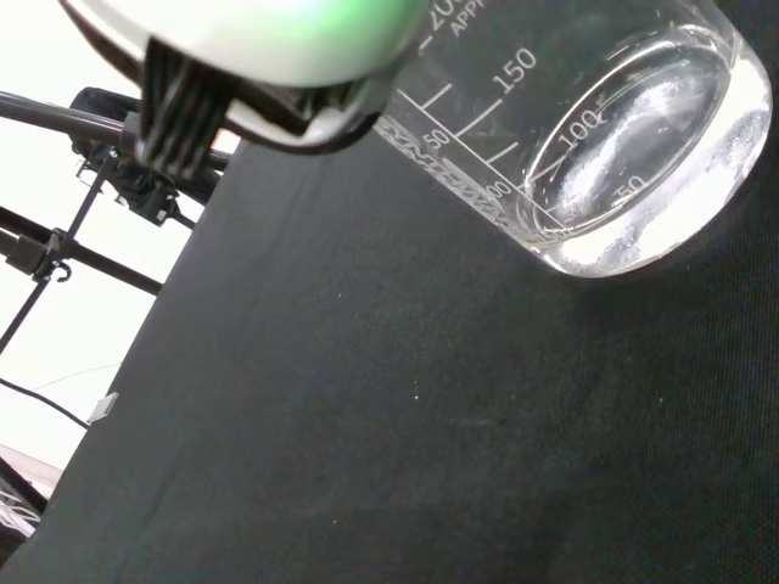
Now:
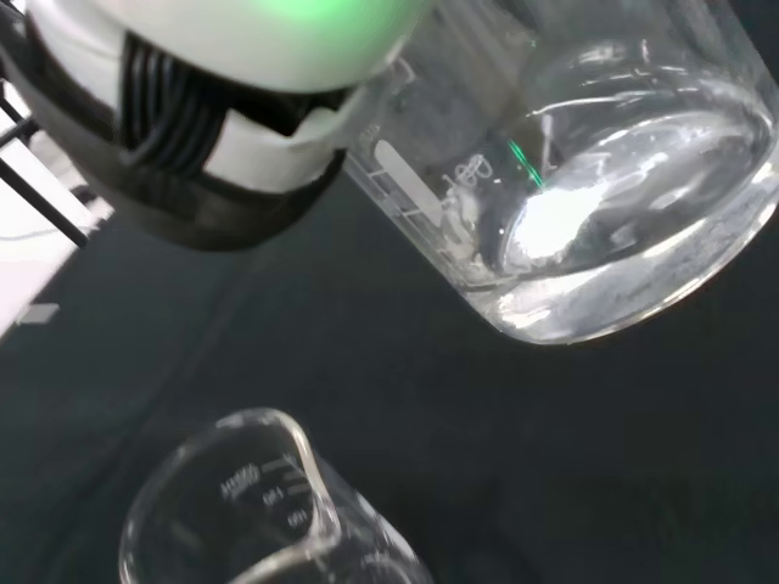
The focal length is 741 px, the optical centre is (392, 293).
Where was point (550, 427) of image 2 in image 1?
[618, 401]
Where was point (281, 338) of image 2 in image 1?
[275, 365]
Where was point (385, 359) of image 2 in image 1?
[378, 355]
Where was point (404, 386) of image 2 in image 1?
[400, 389]
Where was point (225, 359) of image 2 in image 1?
[224, 412]
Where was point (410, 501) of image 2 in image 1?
out of view
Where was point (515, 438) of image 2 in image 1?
[559, 439]
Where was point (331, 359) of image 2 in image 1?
[321, 376]
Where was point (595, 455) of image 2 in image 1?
[714, 440]
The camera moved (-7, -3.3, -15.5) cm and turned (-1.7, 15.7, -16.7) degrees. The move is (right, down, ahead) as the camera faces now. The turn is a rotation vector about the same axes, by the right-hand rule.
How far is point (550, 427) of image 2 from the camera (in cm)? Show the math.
Same point in image 1: (618, 401)
Lens distortion: small
Without the rotation = (618, 401) rotated by (1.7, -15.7, 16.7) degrees = (375, 404)
Disparity in x = 375 - 550 = -175 px
Pixels from centre = 375 - 392 = -17 px
Depth = (focal length × move right - pixels from centre × move ahead) / disparity = (741 × (-7) - (-17) × (-15.5)) / (-175) = (-5187 - 263.5) / (-175) = -5450.5 / (-175) = 31.1 cm
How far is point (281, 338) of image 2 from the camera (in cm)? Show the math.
Same point in image 1: (275, 365)
Lens distortion: small
Without the rotation = (275, 365) rotated by (1.7, -15.7, 16.7) degrees = (40, 277)
Disparity in x = 40 - 281 = -241 px
Pixels from centre = 40 - 392 = -352 px
Depth = (focal length × move right - pixels from centre × move ahead) / disparity = (741 × (-7) - (-352) × (-15.5)) / (-241) = (-5187 - 5456) / (-241) = -10643 / (-241) = 44.2 cm
